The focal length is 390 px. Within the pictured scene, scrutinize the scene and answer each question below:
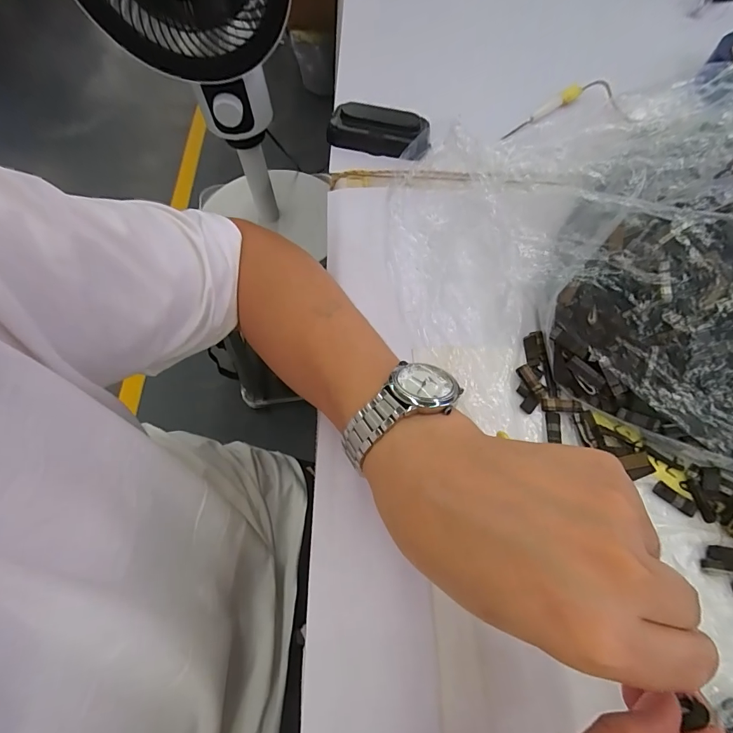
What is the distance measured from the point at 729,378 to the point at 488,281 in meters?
0.180

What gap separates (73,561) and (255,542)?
0.198 meters

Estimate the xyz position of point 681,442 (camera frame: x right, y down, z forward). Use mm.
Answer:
(225, 55, 279)

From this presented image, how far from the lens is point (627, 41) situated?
785 millimetres

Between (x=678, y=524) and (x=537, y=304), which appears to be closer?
(x=678, y=524)

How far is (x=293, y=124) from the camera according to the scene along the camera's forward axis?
4.630ft

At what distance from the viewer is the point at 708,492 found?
0.270 metres

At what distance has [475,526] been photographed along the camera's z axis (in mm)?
155

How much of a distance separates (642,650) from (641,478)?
0.185 metres

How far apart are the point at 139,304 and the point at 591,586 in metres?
0.262

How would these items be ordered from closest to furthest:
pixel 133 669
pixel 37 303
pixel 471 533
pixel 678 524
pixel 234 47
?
pixel 471 533, pixel 37 303, pixel 133 669, pixel 678 524, pixel 234 47

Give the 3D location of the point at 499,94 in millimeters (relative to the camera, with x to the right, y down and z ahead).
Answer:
(334, -675, 1030)

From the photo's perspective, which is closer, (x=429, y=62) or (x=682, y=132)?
(x=682, y=132)

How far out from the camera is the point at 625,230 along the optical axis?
0.992ft

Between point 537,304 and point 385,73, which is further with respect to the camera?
point 385,73

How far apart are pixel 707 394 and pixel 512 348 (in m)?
0.128

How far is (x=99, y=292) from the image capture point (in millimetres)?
216

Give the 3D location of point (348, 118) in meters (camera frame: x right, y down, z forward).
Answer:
(-0.018, -0.254, 0.422)

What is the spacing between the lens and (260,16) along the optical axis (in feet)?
1.428

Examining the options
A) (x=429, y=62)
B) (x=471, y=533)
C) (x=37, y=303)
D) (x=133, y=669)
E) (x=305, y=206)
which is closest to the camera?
(x=471, y=533)

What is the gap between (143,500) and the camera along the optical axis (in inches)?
9.58

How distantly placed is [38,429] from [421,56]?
1.113m

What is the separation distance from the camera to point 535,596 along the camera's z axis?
136mm
